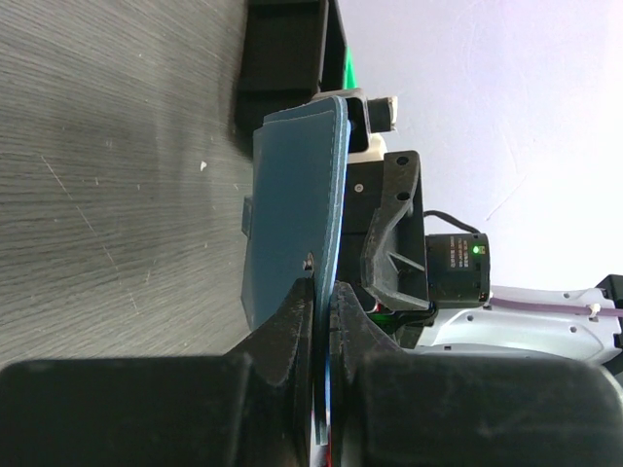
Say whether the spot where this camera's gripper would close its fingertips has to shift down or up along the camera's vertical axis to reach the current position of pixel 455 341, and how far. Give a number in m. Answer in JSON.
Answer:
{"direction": "down", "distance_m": 0.084}

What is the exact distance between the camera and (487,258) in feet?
1.02

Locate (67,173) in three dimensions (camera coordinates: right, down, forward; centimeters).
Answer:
(-11.6, -2.9, 20.3)

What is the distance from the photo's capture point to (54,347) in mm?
199

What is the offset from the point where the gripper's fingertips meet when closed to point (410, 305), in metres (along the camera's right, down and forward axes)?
(0.053, 0.022, 0.087)

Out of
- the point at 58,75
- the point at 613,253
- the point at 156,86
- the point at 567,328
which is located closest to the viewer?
the point at 58,75

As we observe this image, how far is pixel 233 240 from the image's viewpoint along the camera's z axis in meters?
0.39

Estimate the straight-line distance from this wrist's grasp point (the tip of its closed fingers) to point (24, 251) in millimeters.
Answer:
130

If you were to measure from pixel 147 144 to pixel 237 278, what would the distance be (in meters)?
0.17

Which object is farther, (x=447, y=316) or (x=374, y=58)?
(x=374, y=58)

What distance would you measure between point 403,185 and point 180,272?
0.553 ft

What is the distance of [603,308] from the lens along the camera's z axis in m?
0.37

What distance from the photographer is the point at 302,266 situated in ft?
0.45

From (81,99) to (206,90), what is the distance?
0.450ft

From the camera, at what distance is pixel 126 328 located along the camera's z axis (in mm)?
249

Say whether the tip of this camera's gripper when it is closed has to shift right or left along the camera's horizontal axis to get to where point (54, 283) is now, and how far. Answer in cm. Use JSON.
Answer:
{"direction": "left", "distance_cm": 12.1}

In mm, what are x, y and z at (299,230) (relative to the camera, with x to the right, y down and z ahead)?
(-4, -1, 138)

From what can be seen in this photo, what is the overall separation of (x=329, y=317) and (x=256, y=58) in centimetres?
34.1

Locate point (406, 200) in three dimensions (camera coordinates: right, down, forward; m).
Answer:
(0.055, -0.019, 0.241)

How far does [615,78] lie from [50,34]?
0.84 m

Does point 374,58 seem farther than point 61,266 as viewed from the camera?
Yes

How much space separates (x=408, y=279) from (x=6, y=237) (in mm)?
198

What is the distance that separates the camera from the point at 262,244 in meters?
0.16

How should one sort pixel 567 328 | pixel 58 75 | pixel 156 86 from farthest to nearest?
pixel 567 328 → pixel 156 86 → pixel 58 75

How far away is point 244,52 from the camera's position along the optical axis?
39.4cm

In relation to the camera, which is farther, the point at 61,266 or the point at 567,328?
the point at 567,328

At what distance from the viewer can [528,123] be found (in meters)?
0.75
